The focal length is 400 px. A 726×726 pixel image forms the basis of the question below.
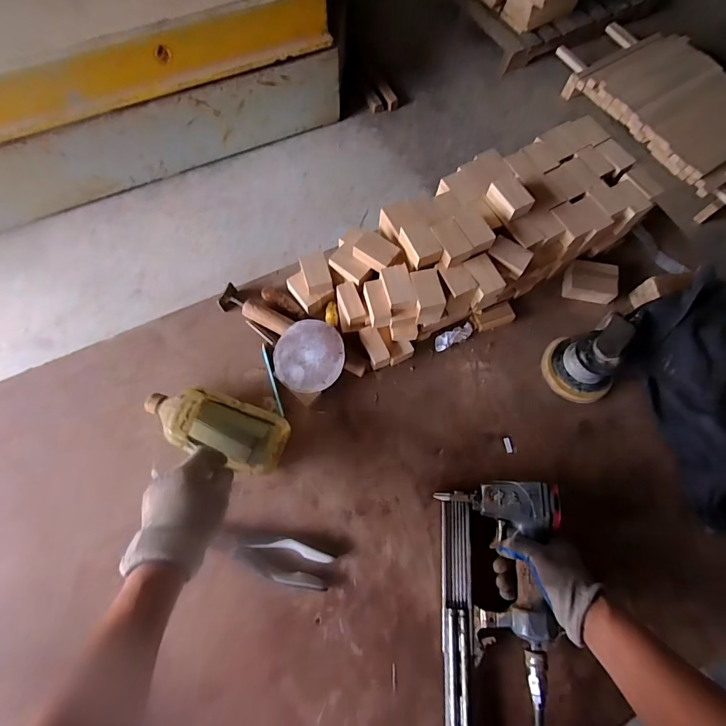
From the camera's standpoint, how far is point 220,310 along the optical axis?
692 mm

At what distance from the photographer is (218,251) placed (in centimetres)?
162.7

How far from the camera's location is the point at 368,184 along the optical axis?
67.98 inches

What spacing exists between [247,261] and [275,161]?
17.70 inches

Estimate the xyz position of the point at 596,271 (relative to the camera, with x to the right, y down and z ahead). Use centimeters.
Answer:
(41.0, -16.1, 70.7)

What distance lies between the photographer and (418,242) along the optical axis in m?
0.606

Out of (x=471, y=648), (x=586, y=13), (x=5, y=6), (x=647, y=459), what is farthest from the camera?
(x=586, y=13)

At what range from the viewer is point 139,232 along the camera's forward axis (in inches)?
63.40

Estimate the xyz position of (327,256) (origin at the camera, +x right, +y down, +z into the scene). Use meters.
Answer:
(-0.059, -0.176, 0.665)

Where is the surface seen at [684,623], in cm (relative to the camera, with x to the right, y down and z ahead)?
(44.7, 36.2, 55.9)

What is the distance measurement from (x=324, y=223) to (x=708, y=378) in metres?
1.411

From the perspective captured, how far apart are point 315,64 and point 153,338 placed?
4.598 feet

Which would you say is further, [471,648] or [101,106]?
[101,106]

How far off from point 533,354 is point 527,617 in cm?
39.4

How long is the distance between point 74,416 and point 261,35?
1.413 meters

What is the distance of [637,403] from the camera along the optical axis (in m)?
0.647

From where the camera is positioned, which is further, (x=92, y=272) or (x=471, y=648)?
(x=92, y=272)

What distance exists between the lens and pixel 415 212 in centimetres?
62.5

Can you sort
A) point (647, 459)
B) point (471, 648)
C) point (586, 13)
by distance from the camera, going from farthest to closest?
1. point (586, 13)
2. point (647, 459)
3. point (471, 648)

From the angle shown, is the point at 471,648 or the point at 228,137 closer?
the point at 471,648

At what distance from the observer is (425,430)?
638 mm

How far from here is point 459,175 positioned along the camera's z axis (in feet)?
2.207

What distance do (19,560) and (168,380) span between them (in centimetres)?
30.6
